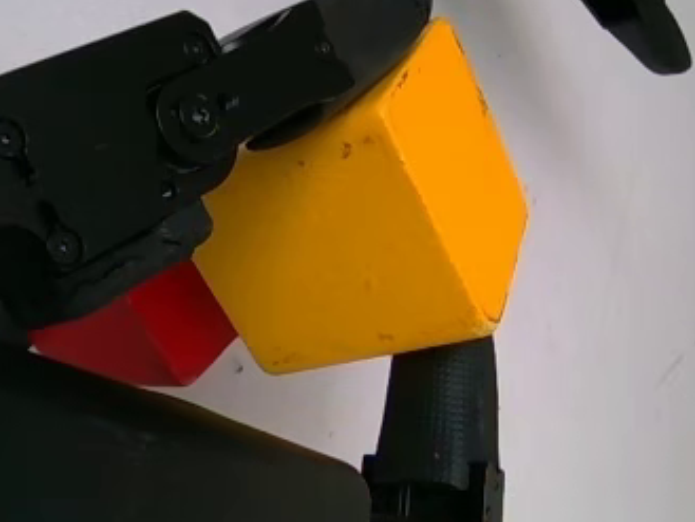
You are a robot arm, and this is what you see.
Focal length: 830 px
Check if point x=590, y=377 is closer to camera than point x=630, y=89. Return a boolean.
True

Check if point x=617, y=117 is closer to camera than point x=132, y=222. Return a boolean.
False

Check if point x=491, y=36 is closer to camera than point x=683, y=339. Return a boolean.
True

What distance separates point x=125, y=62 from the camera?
86 mm

